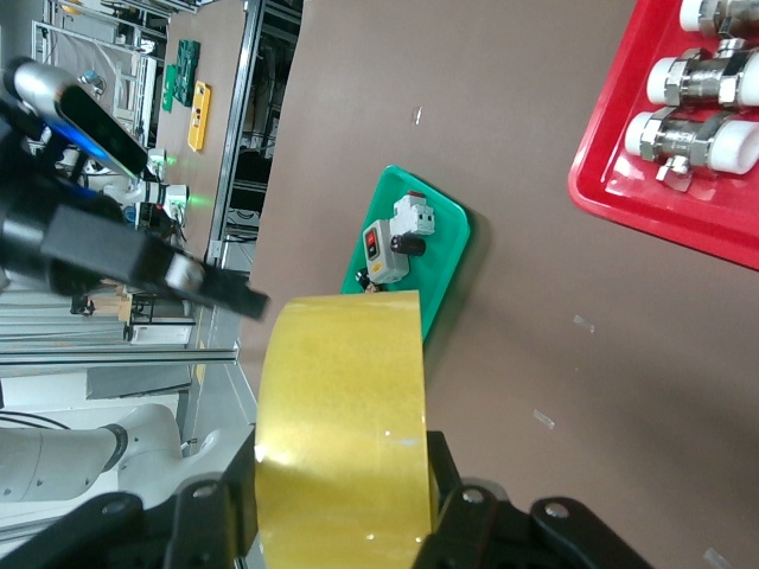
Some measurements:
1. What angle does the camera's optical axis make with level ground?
33°
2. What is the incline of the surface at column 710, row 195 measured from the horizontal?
3°
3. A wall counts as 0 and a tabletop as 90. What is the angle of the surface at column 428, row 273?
89°
